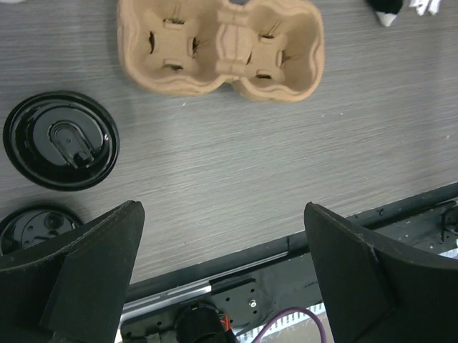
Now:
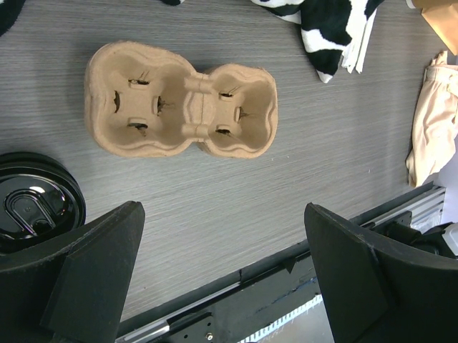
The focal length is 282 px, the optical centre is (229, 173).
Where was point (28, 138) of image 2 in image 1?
[75, 82]
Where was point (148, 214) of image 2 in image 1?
[187, 166]
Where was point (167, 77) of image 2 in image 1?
[202, 14]
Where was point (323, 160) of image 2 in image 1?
[385, 120]
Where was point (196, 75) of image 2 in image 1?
[229, 6]
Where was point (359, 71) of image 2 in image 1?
[434, 11]
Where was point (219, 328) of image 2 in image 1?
[264, 297]
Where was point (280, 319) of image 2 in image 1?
hidden
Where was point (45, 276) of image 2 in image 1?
on the gripper
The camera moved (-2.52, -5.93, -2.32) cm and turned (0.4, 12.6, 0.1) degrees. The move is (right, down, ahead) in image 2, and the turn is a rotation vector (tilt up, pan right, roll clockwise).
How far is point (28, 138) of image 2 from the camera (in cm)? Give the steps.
In image 1: (75, 82)
Lens distortion: small
Without the rotation = (75, 82) rotated by (-0.4, -12.6, -0.1) degrees = (-18, 70)
Parallax in y = 70 - 138 = -68 px
Pixels from centre = 70 - 173 = -103 px
Depth = (focal length * move down - pixels from centre * move ahead) / parallax = (282 * (-5.93) - (-103) * (-2.32)) / (-68) = (-1672.26 - 238.96) / (-68) = -1911.22 / (-68) = 28.1 cm
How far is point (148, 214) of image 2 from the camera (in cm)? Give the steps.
In image 1: (187, 166)
Lens distortion: small
Without the rotation = (187, 166) rotated by (-0.4, -12.6, -0.1) degrees = (120, 168)
Parallax in y = 168 - 214 = -46 px
Pixels from centre = 168 - 173 = -5 px
Depth = (focal length * move down - pixels from centre * move ahead) / parallax = (282 * (-5.93) - (-5) * (-2.32)) / (-46) = (-1672.26 - 11.6) / (-46) = -1683.86 / (-46) = 36.6 cm
